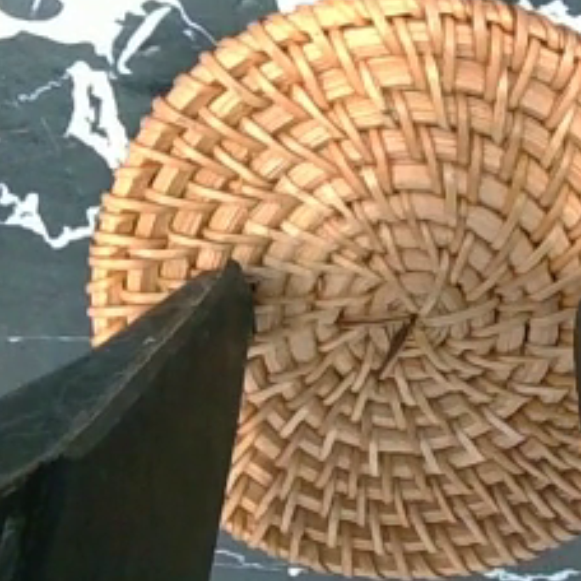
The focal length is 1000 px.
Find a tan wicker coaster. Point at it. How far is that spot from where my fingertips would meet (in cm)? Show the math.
Where the fingertips would meet: pixel (404, 302), depth ~ 14.9 cm
Tan wicker coaster: pixel (414, 197), depth ~ 14.5 cm
Forward = object depth - fingertip depth = 14.5 - 14.9 = -0.4 cm
Right of the fingertips ~ 0.1 cm
Down from the fingertips ~ -1.6 cm
Distance = sqrt(forward**2 + right**2 + down**2) = sqrt((-0.4)**2 + 0.1**2 + (-1.6)**2) = 1.7 cm
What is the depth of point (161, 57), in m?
0.15
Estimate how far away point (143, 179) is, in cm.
14.5
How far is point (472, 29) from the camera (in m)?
0.14
